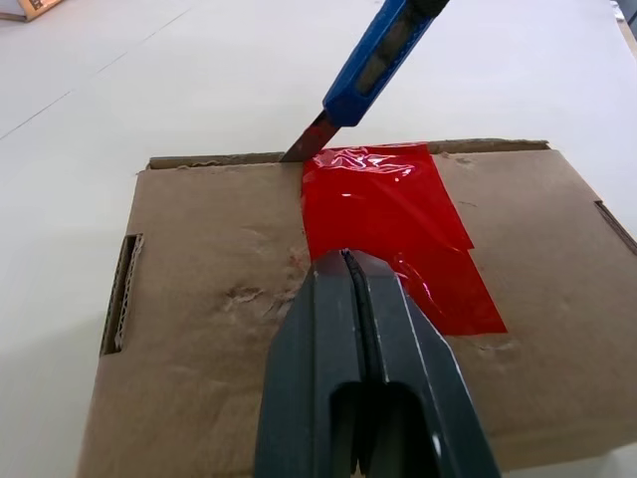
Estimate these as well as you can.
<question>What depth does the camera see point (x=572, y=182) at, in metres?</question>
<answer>Around 0.140 m.</answer>
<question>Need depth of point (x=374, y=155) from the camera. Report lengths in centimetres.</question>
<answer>Around 13.9 cm.</answer>
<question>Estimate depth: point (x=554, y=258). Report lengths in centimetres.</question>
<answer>Around 11.8 cm.</answer>
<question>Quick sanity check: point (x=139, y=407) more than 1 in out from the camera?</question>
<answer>Yes.</answer>
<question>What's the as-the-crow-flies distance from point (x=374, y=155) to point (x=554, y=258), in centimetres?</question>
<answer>Around 6.7 cm.</answer>
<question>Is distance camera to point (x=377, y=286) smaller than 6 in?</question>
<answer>Yes.</answer>
